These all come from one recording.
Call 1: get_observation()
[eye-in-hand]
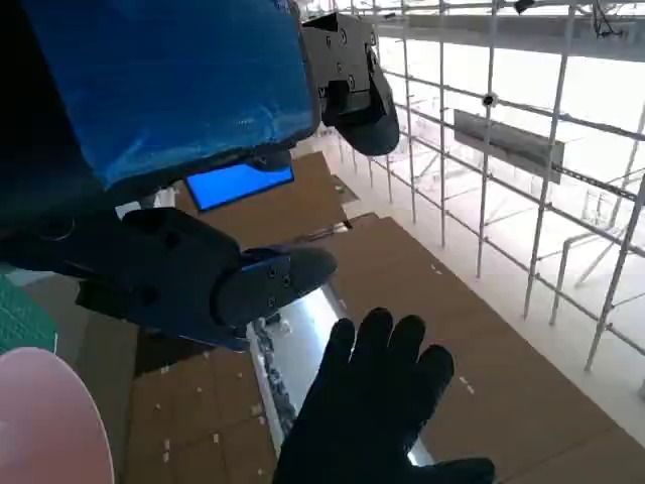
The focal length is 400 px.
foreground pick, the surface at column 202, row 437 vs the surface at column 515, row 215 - The surface at column 202, row 437.
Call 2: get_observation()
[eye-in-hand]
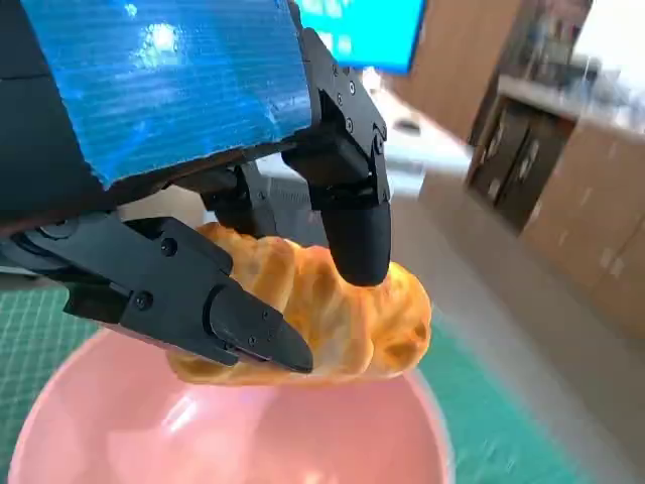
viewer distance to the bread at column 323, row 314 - 15 cm.
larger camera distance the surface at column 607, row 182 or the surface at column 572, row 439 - The surface at column 607, row 182.
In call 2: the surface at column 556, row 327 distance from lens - 176 cm.
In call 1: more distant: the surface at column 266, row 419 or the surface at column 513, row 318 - The surface at column 513, row 318.
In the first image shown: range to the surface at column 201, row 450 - 220 cm.
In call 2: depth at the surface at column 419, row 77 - 328 cm.
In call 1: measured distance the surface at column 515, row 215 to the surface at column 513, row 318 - 87 cm.
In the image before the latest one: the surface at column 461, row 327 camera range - 270 cm.
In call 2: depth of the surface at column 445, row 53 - 309 cm.
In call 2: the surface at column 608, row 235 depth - 202 cm.
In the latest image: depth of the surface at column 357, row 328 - 15 cm.
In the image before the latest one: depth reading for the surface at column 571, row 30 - 227 cm.
